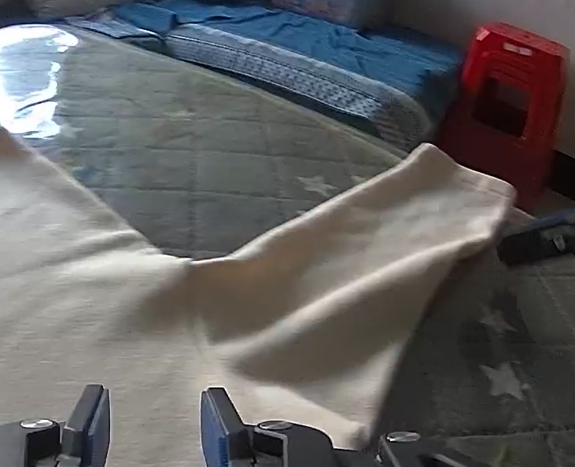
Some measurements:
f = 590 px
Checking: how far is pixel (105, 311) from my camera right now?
Looks like 24.2 cm.
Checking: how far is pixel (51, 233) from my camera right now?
Looks like 28.5 cm.
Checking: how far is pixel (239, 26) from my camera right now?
Looks like 175.8 cm.
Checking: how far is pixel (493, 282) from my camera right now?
Looks like 32.0 cm.
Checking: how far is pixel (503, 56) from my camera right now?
Looks like 154.9 cm.
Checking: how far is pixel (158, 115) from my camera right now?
Looks like 43.5 cm.
